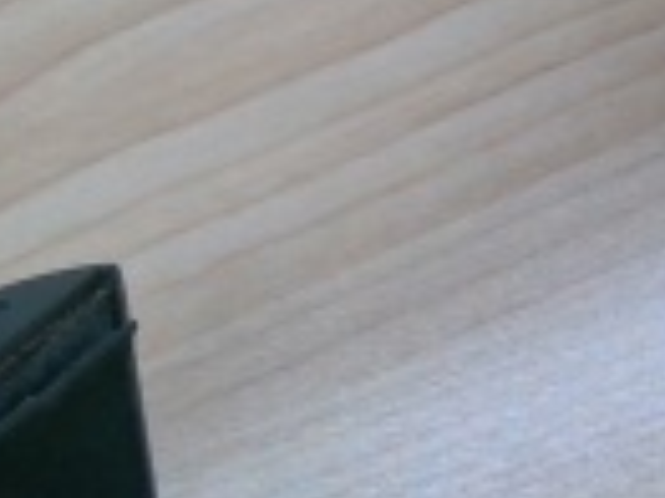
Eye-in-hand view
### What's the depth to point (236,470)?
approximately 125 mm

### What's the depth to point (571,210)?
approximately 131 mm

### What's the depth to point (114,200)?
approximately 146 mm

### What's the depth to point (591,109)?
approximately 138 mm

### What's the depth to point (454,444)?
approximately 120 mm

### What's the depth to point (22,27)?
approximately 164 mm

